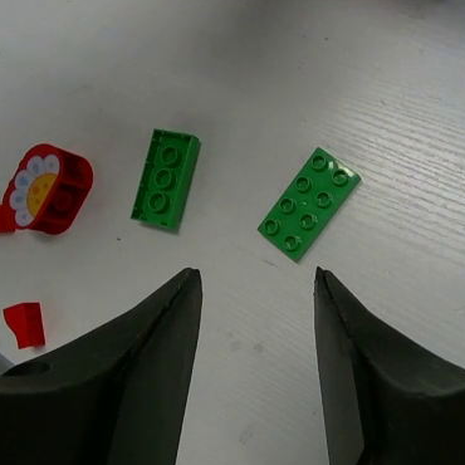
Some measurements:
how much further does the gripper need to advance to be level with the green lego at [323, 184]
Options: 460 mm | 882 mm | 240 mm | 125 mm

125 mm

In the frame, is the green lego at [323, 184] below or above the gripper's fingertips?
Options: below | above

above

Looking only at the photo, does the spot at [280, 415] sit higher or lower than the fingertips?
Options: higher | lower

lower

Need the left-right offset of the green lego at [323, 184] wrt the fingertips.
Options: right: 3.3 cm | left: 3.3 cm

right: 3.3 cm

